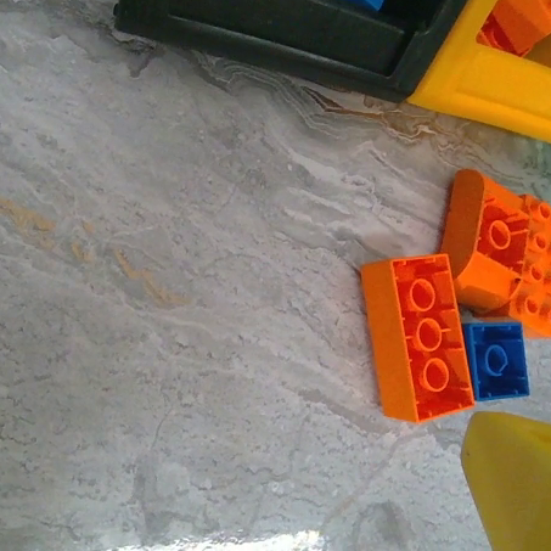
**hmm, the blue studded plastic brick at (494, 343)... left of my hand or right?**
right

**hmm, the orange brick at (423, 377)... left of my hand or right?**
right

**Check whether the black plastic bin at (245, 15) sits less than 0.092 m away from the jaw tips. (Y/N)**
N

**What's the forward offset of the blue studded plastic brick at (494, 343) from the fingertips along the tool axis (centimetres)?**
10.2 cm

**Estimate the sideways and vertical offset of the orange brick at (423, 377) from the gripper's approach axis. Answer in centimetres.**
7.8 cm to the right, then 5.0 cm down

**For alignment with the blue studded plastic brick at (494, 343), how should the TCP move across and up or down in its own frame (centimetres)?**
11.8 cm to the right, then 5.0 cm down

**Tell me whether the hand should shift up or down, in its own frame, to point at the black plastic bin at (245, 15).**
up

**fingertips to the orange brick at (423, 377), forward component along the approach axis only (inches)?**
3.1 in

